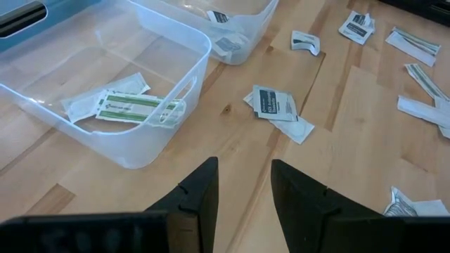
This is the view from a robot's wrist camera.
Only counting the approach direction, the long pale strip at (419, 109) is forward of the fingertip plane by 0.223 m.
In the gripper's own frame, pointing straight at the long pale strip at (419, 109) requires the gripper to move down.
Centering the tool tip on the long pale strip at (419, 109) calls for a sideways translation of 0.270 m right.
